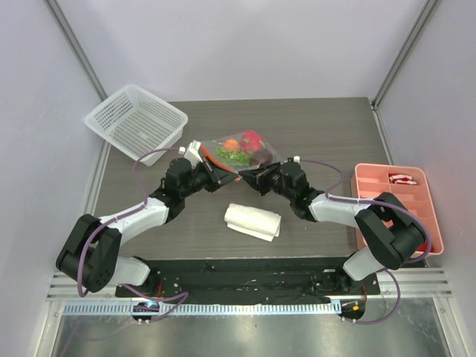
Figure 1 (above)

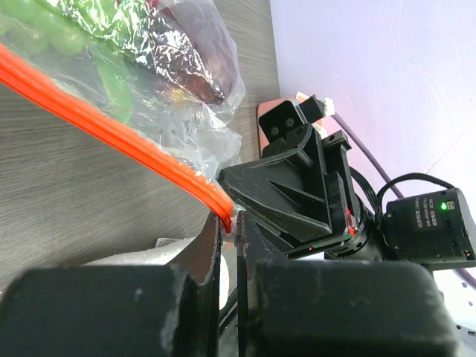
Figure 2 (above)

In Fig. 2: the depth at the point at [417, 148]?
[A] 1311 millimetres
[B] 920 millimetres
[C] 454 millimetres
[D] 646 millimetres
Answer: [D] 646 millimetres
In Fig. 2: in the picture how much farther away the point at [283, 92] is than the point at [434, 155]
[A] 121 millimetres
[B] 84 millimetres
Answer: [A] 121 millimetres
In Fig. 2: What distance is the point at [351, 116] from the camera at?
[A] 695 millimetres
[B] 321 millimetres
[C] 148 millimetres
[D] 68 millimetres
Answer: [A] 695 millimetres
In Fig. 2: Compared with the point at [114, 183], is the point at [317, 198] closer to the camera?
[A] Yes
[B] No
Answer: [A] Yes
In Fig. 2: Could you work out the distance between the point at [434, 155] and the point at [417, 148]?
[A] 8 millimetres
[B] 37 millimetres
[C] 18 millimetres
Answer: [B] 37 millimetres
